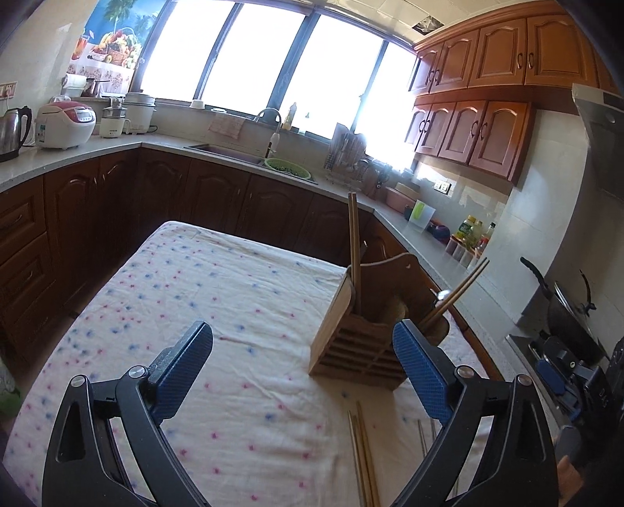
Please compare the surface at (197, 64) and the surface at (117, 112) and say which is nearer to the camera. Return JSON.
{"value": "surface at (117, 112)"}

Compute the norm of the vector from the surface at (386, 430) to the surface at (371, 101). Measure in feet. Return JSON.
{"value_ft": 7.1}

distance from camera to the surface at (400, 191), in feet? Return JSON.
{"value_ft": 5.4}

Compare the depth of the surface at (386, 430) and the surface at (371, 101). Which is farther? Return JSON.
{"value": "surface at (371, 101)"}

Is the surface at (112, 197) at less than 7 feet from the camera? Return JSON.
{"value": true}

What distance separates the surface at (311, 196) from the camera, in feet? Return JSON.
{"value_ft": 4.2}

Checking: how far is the surface at (197, 64) from the surface at (112, 197), in feet? Return JSON.
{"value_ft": 4.5}

